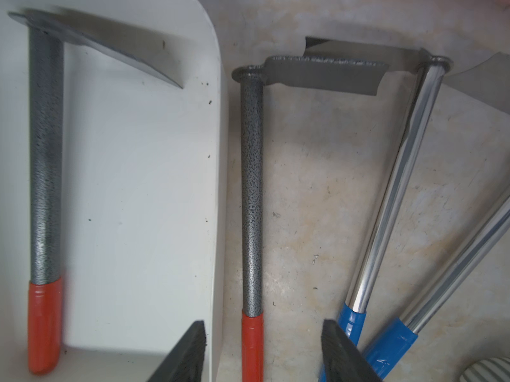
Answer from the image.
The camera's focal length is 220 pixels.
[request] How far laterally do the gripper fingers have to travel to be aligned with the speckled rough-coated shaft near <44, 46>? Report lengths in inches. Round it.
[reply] Left 7 in.
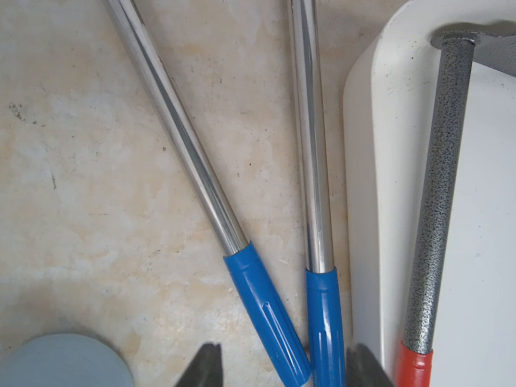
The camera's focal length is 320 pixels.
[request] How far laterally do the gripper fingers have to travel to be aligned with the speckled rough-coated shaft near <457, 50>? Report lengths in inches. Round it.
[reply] Right 5 in.
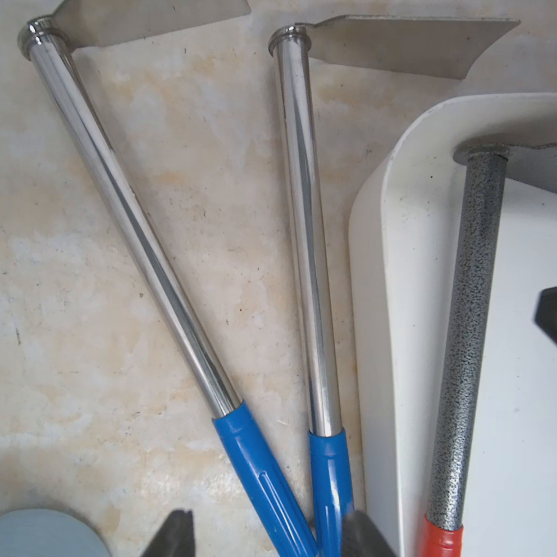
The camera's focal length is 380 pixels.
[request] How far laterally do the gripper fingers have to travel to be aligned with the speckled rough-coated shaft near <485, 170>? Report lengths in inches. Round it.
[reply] Right 5 in.
